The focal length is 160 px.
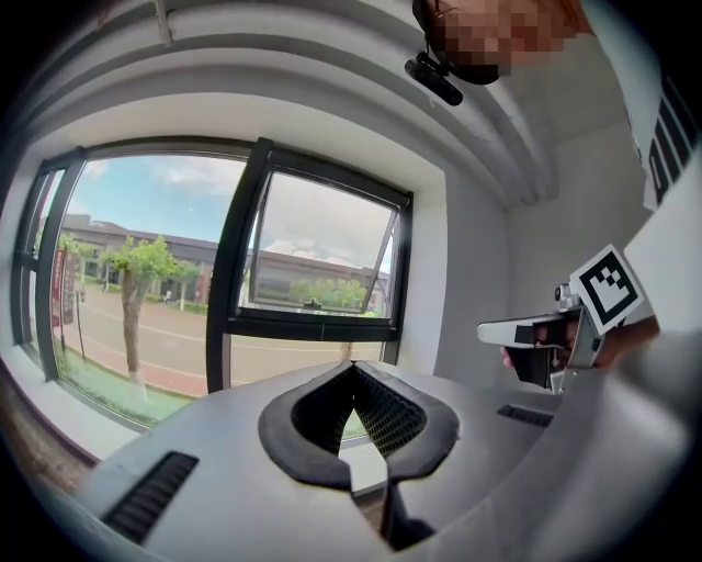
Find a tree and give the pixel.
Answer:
(137, 265)

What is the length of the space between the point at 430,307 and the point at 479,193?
92.0cm

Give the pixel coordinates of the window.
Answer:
(233,276)

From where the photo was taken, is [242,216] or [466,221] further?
[466,221]

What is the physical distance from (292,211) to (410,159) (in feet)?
2.25

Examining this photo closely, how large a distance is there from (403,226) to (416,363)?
782 mm

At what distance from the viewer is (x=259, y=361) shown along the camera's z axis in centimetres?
73.2

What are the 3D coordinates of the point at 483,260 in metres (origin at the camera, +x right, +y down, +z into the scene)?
(0.799, -0.127, 0.859)

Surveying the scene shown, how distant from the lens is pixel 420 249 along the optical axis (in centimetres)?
87.1

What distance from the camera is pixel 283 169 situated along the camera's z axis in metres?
0.72

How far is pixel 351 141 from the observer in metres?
0.65

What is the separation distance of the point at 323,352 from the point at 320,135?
1.11 metres

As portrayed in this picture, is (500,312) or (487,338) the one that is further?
(500,312)

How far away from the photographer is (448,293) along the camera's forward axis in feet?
2.29

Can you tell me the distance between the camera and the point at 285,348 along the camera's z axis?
788 millimetres

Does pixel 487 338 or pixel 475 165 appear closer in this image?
pixel 487 338

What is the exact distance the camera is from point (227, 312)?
0.58 m

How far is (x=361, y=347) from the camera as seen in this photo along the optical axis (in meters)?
0.95

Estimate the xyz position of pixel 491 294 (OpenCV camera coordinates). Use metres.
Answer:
(0.920, 0.088, 0.906)
